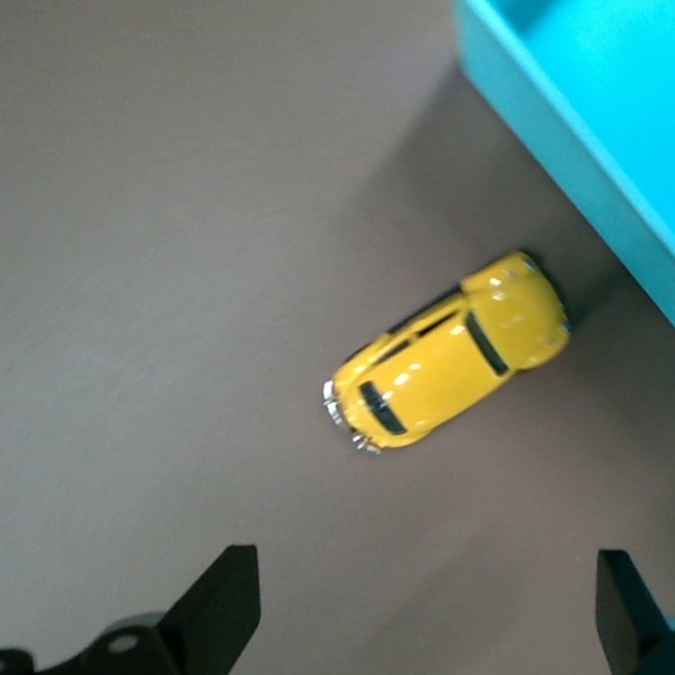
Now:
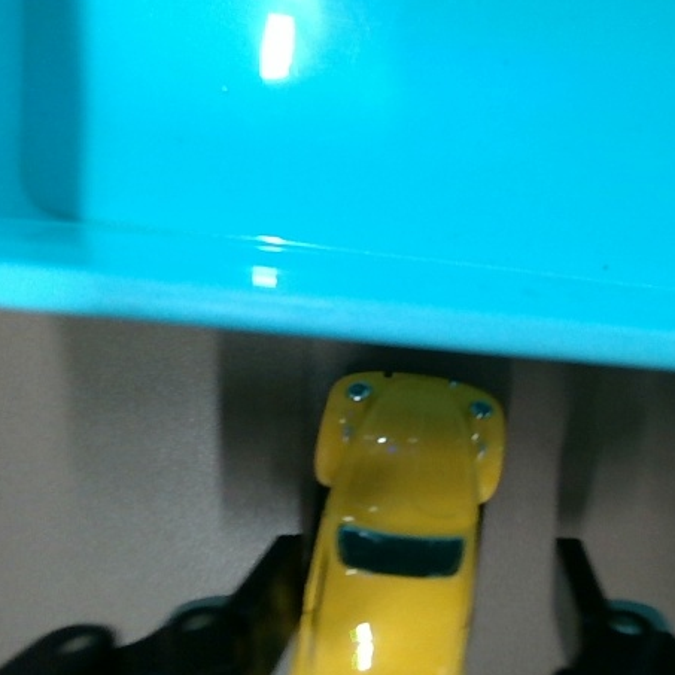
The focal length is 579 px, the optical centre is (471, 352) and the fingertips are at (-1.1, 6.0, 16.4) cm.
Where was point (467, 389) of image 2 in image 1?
[563, 312]
